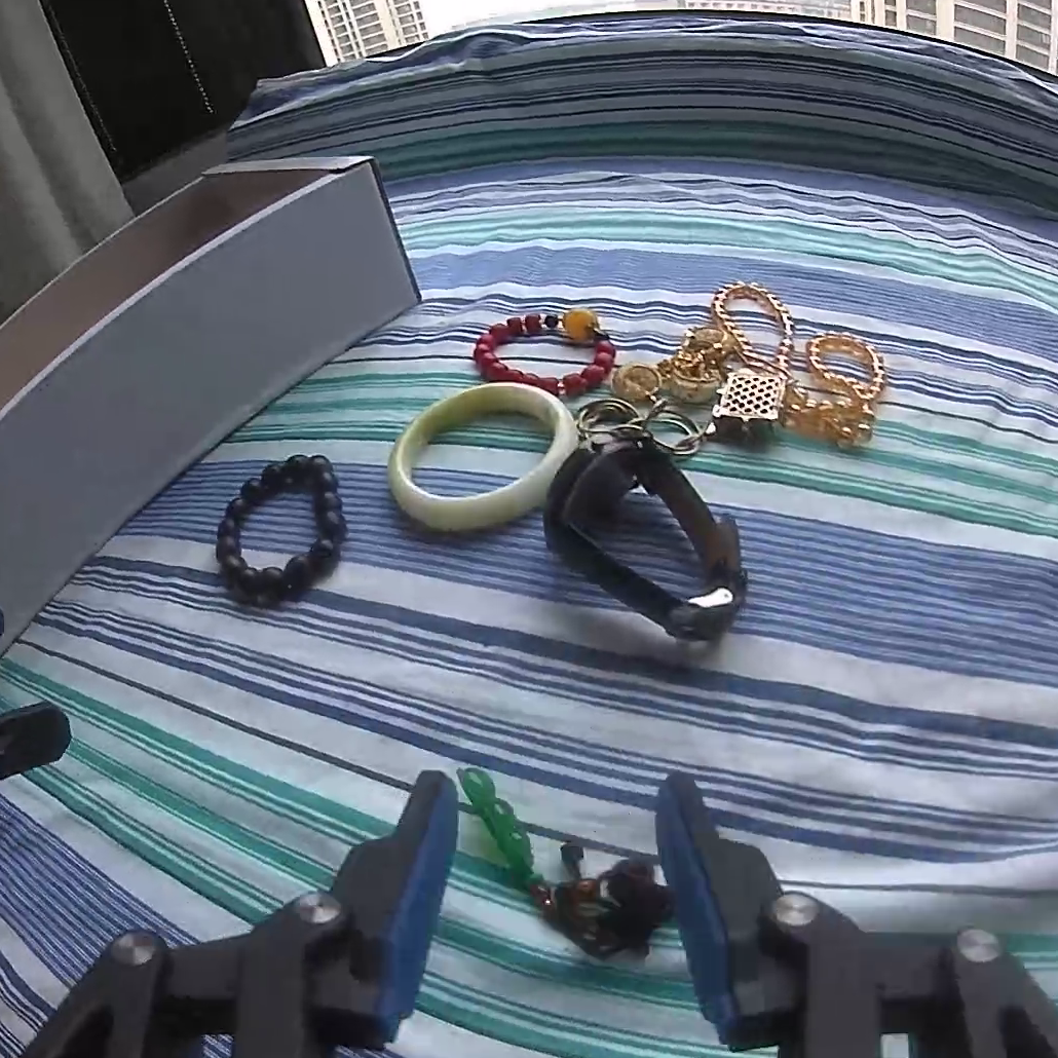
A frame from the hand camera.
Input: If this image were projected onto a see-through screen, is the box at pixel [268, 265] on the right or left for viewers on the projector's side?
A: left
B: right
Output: A: left
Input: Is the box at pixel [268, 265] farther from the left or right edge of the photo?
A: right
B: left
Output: A: right
